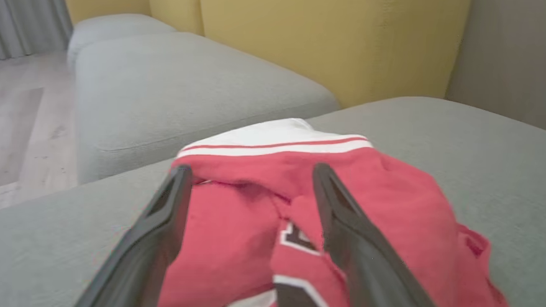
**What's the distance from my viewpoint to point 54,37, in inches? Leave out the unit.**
111.2

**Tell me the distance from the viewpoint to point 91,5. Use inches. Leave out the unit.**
86.1

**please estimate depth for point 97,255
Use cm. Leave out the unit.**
23.0

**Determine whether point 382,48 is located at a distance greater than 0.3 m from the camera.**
Yes

